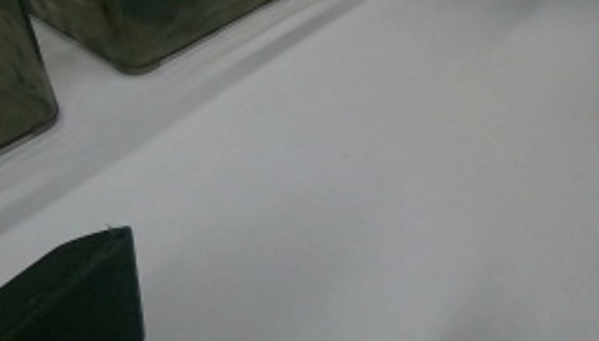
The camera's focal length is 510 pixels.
From where the picture was taken, the surface at column 421, row 325 is about 0.15 metres away.
From where the picture was taken, the surface at column 45, row 76 is about 0.19 metres away.
From where the picture was taken, the surface at column 280, row 297 is about 0.15 metres away.
From where the picture was taken, the surface at column 308, row 328 is about 0.15 metres away.
From where the picture was taken, the surface at column 449, row 107 is about 0.22 metres away.
From where the picture was taken, the surface at column 34, row 203 is about 0.17 metres away.
